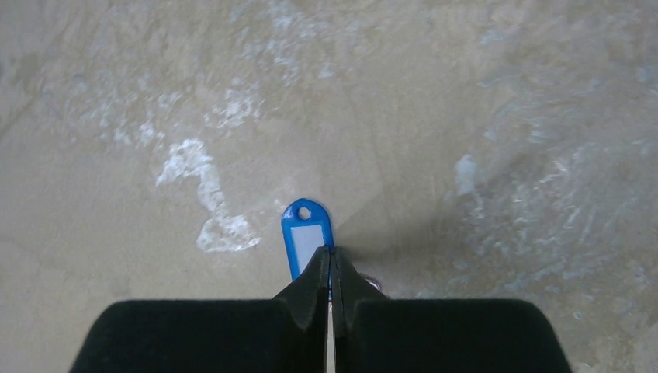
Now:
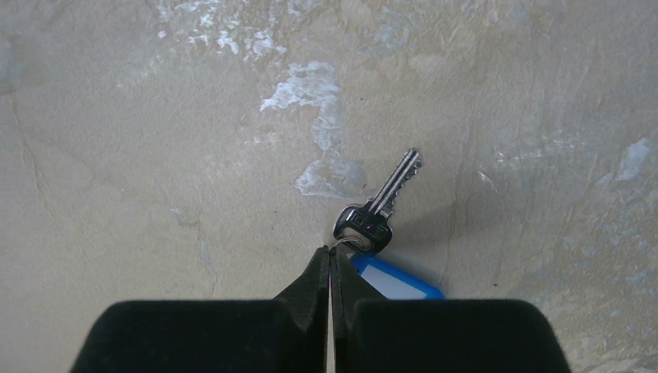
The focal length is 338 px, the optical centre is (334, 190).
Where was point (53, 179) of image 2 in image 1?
[10, 271]
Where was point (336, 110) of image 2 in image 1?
[212, 176]
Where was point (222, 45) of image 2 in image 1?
[118, 140]
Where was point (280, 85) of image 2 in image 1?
[166, 163]
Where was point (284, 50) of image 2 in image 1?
[163, 135]
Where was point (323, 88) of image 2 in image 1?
[199, 159]
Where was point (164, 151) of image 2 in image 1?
[91, 232]
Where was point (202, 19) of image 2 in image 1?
[100, 123]
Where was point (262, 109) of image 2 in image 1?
[157, 185]
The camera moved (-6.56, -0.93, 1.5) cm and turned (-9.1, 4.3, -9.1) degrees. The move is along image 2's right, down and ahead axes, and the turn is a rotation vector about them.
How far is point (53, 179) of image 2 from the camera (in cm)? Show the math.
Same point in image 1: (10, 271)
Lens distortion: small
Without the rotation = (10, 271) rotated by (9.1, -4.3, 9.1) degrees = (-43, 163)
Shift in x = -43 - 53 = -96 px
Pixels from centre = -43 - 334 = -377 px
Depth = (focal length * move right - pixels from centre * move ahead) / shift = (338 * (-6.56) - (-377) * 1.5) / (-96) = (-2217.28 - (-565.5)) / (-96) = -1651.78 / (-96) = 17.2 cm
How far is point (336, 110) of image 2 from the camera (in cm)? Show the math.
Same point in image 1: (212, 176)
Lens distortion: small
Without the rotation = (212, 176) rotated by (9.1, -4.3, 9.1) degrees = (188, 98)
Shift in x = 188 - 336 = -148 px
Pixels from centre = 188 - 334 = -146 px
Depth = (focal length * move right - pixels from centre * move ahead) / shift = (338 * (-6.56) - (-146) * 1.5) / (-148) = (-2217.28 - (-219)) / (-148) = -1998.28 / (-148) = 13.5 cm
